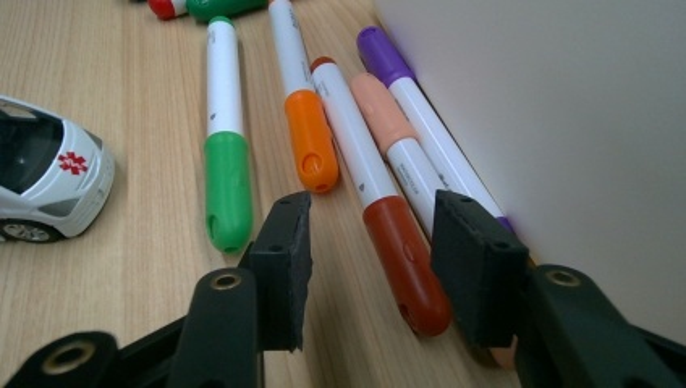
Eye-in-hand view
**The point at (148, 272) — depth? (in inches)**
Approximately 4.7in.

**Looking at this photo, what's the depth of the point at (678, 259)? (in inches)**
Approximately 3.1in.

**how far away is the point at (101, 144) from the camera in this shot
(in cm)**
Approximately 13.0cm.

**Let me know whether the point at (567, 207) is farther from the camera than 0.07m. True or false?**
True.

